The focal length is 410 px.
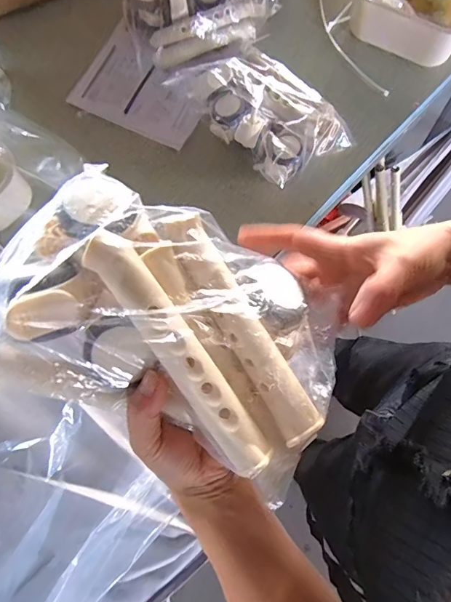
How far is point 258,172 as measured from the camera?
0.615 metres

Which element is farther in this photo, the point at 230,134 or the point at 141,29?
the point at 141,29

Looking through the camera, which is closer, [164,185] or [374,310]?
[374,310]

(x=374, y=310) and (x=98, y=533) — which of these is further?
(x=98, y=533)

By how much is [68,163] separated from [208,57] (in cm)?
29.1

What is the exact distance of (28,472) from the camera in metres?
0.393

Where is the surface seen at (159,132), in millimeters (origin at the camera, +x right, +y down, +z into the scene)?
(-101, -263, 669)

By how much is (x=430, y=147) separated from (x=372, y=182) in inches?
11.05

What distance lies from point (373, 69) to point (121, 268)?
0.654m

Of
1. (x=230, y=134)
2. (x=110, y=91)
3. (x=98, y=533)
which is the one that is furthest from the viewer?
(x=110, y=91)

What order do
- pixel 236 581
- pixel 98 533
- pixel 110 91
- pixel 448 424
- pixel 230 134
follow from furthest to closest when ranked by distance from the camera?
pixel 110 91 > pixel 230 134 > pixel 98 533 > pixel 236 581 > pixel 448 424

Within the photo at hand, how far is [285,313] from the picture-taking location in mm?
268

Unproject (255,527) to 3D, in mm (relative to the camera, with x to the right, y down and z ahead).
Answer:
(22, 165, 287)

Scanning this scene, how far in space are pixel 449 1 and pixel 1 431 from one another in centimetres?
82.2

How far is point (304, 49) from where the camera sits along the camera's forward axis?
0.686 meters

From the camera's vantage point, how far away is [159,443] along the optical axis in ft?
0.900

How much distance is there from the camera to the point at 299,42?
688 mm

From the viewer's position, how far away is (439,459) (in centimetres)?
23.0

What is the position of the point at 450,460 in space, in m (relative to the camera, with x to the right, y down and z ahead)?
(0.132, 0.093, 0.224)

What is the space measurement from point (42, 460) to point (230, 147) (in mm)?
488

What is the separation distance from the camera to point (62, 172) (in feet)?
2.049

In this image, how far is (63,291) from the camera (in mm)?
254

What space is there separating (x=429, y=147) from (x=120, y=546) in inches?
44.48
